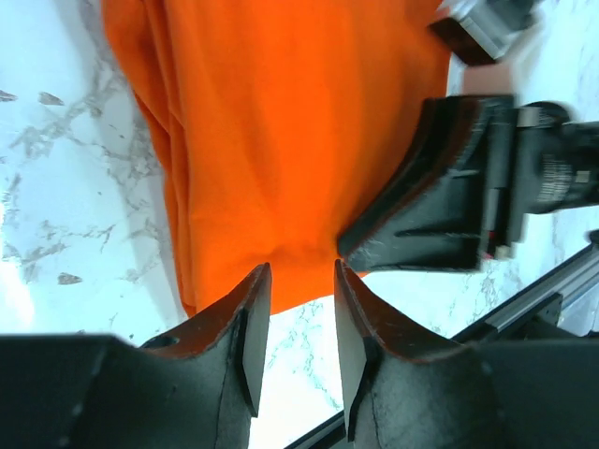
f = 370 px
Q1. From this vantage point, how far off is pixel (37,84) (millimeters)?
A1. 165

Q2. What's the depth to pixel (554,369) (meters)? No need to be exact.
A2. 0.03

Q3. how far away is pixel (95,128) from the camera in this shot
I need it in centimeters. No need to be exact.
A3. 18

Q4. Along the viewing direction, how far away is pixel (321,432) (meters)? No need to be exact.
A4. 0.35

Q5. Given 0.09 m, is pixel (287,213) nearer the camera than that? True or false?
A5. false

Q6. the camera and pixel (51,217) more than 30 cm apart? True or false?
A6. false

